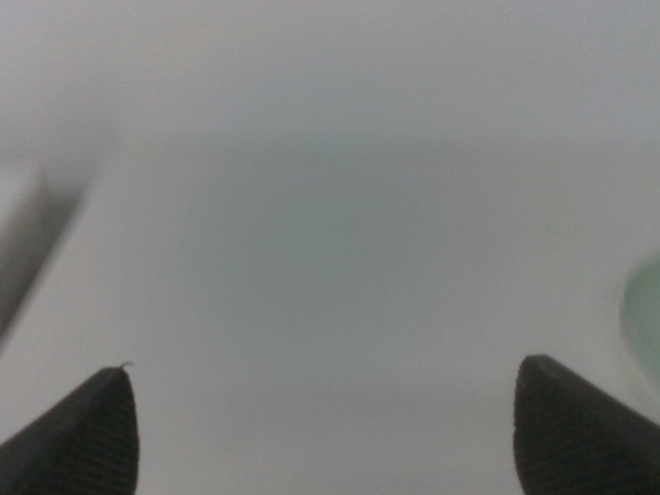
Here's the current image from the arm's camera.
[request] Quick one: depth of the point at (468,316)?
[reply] The point at (468,316) lies at roughly 42.2 cm from the camera.
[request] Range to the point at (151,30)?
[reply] The camera sees the point at (151,30) at a depth of 57.0 cm.
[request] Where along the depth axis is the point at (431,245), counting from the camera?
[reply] The point at (431,245) has a depth from the camera of 48.8 cm.
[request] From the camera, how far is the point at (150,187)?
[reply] The range from the camera to the point at (150,187) is 55.4 cm.
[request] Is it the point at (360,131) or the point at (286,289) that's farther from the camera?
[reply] Comparing the point at (360,131) with the point at (286,289), the object at greater depth is the point at (360,131).
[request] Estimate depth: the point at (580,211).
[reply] The depth at the point at (580,211) is 53.9 cm.
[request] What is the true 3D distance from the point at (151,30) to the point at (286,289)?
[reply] The direct distance between the point at (151,30) and the point at (286,289) works out to 29.5 cm.
